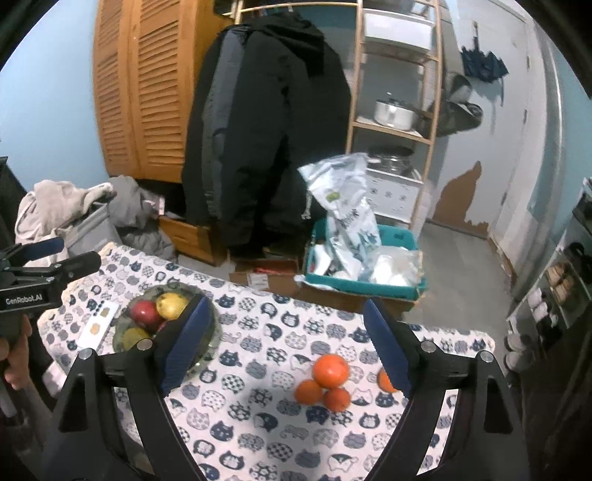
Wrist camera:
<question>depth of the spot at pixel (419,331)
[mm] A rough figure will do.</question>
<answer>About 402 millimeters</answer>
<question>Using depth, how far is the spot at pixel (353,295) from the spot at pixel (419,331) in mm? A rough figure will do.</question>
<answer>About 220 millimeters</answer>
<question>Give me the depth of the spot at pixel (353,295). [mm] A rough figure will do.</question>
<answer>About 591 millimeters</answer>
<question>Please tell me the depth of the spot at pixel (345,374) as seen from the camera. [mm] A rough figure will do.</question>
<answer>About 326 millimeters</answer>
<question>farther from camera: the spot at pixel (359,217) or the spot at pixel (476,227)?</question>
<answer>The spot at pixel (476,227)</answer>
<question>Tell me the distance between the camera and the spot at pixel (147,295). [mm] A rough figure will do.</question>
<answer>About 459 millimeters</answer>
